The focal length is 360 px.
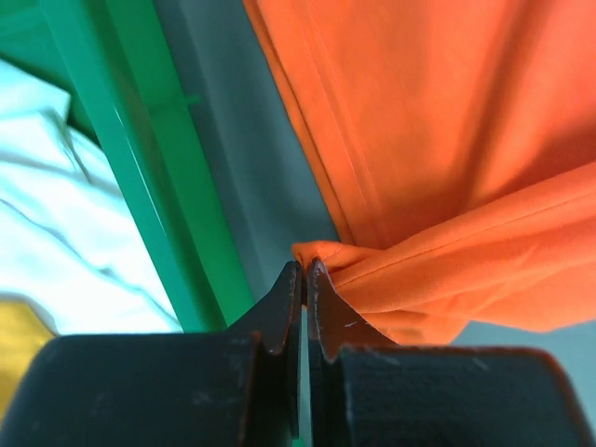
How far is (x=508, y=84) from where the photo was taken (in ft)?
0.419

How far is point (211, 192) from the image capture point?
165 millimetres

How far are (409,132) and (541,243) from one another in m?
0.067

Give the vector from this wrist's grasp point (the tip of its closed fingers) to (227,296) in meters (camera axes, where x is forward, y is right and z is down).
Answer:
(0.009, -0.034, 0.012)

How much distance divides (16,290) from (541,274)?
231 millimetres

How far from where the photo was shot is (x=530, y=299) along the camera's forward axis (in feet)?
0.501

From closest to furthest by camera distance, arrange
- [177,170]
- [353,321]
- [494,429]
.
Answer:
[494,429]
[353,321]
[177,170]

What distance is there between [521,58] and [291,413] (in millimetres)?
133

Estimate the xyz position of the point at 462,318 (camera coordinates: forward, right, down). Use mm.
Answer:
(161, 71, 42)

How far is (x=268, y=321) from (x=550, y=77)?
125 millimetres

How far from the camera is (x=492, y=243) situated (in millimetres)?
144

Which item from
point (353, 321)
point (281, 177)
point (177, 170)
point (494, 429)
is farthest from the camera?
point (281, 177)

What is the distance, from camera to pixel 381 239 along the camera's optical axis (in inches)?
6.37

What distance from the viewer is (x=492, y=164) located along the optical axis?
5.40 inches

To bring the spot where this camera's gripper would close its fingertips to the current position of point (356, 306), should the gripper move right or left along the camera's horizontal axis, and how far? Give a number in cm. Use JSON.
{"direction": "right", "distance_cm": 2.2}

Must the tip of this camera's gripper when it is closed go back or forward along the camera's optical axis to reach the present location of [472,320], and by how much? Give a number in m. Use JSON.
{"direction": "forward", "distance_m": 0.026}

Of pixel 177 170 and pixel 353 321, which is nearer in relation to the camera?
pixel 353 321

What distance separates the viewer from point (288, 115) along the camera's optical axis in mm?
151

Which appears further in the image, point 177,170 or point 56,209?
point 56,209

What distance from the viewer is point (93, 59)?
0.091 m

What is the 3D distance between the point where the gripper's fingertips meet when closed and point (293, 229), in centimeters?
3.1

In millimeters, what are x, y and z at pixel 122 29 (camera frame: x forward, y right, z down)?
(116, -58, -63)

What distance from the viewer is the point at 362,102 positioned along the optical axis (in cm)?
14.3

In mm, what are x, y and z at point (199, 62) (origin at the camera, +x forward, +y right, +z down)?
(148, -42, -66)

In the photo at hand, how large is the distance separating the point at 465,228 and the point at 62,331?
0.194 metres

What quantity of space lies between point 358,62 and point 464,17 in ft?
0.126

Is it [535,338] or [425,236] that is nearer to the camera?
[425,236]
